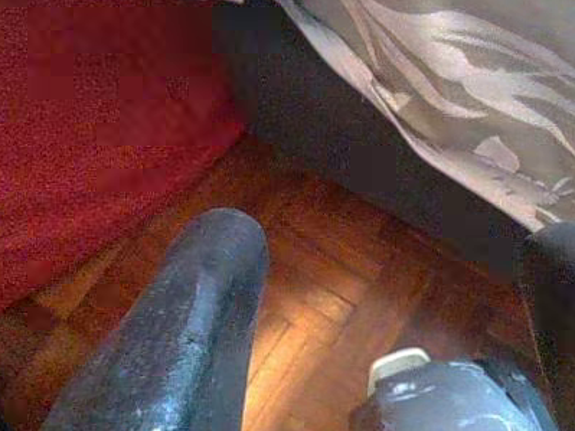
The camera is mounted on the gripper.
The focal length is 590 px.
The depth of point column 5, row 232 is 53.4 cm.
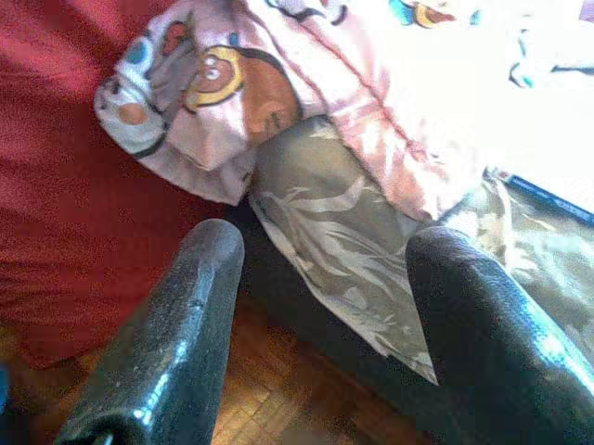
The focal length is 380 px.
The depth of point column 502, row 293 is 6.6 cm.
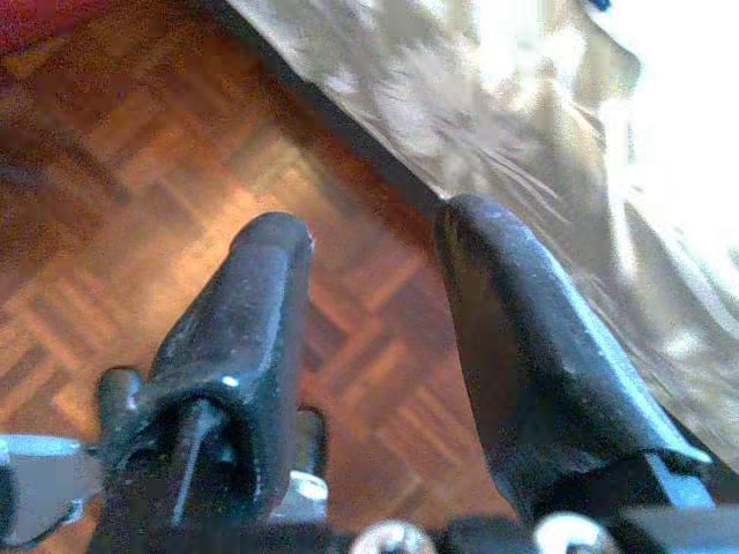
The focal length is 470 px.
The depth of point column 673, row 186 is 27.6 cm.
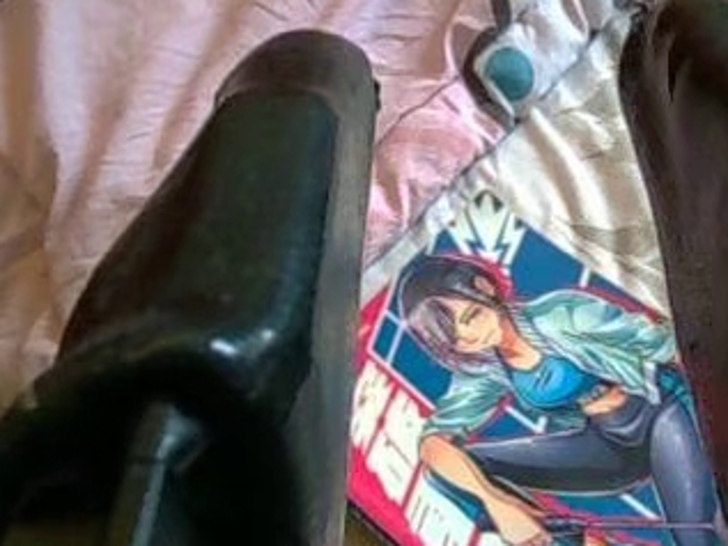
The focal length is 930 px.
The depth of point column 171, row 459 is 7.2 cm.
